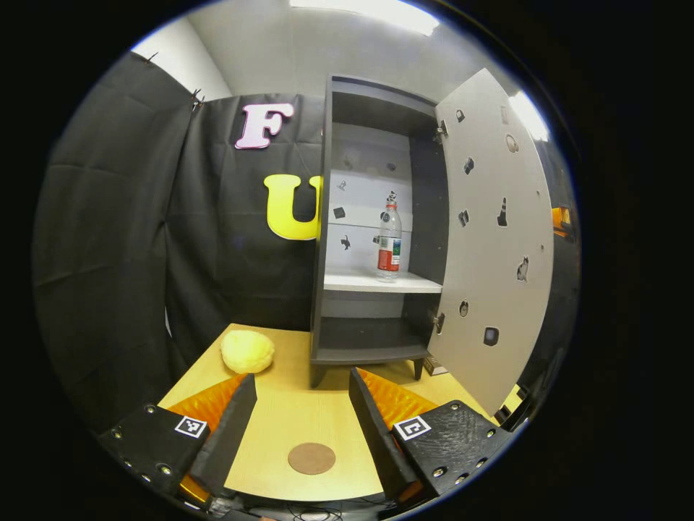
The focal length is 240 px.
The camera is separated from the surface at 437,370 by 0.719 m.
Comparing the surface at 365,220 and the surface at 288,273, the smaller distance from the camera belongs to the surface at 365,220.
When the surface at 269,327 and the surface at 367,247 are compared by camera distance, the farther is the surface at 269,327.
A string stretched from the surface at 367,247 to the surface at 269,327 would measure 0.660 m.
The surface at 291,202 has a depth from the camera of 0.960 m.
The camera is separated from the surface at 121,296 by 0.645 m.
